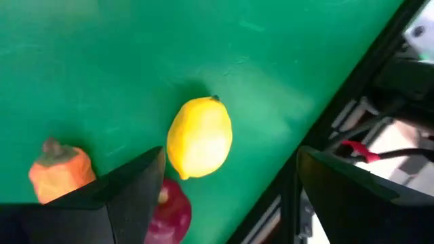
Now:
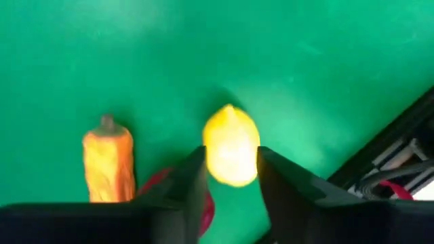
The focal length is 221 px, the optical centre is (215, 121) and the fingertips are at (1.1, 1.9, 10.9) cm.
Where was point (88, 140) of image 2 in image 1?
[36, 174]
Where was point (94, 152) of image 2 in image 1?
[45, 184]
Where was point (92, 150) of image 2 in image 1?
[43, 183]
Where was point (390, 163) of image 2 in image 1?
[346, 123]
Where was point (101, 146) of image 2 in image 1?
[51, 176]
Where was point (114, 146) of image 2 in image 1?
[66, 171]
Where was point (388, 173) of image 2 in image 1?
[347, 133]
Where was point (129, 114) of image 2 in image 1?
[78, 131]
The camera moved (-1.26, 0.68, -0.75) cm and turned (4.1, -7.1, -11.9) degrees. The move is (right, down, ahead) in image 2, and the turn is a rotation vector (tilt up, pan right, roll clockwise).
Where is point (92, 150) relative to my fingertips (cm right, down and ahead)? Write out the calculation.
Match in image 1: (43, 183)
Lens distortion: small, but the parallax is too slight for a reliable depth
Depth by eye ≈ 16.9 cm
Right of the camera = (x - centre x) * depth / focal length = (92 - 215) * 16.9 / 221 = -9.4 cm
Down from the camera = (y - centre y) * depth / focal length = (150 - 121) * 16.9 / 221 = 2.2 cm
Offset = (right, down, depth) - fingertips = (-9.4, 2.2, 16.9) - (1.1, 1.9, 10.9) = (-10.5, 0.3, 6.0) cm
Would closing now pinch that exact spot? no
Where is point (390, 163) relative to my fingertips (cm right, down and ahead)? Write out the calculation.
Match in image 1: (346, 123)
Lens distortion: small
With the camera's turn undone = (346, 123) rotated by (-4.1, 7.1, 11.9) degrees = (382, 172)
Disparity in y = 172 - 163 = 9 px, too small to triangulate
Depth by eye ≈ 20.9 cm
Right of the camera ≈ 16.7 cm
Down from the camera ≈ 4.0 cm
Offset = (right, down, depth) - fingertips = (16.7, 4.0, 20.9) - (1.1, 1.9, 10.9) = (15.6, 2.1, 10.0) cm
Would closing now pinch that exact spot? no
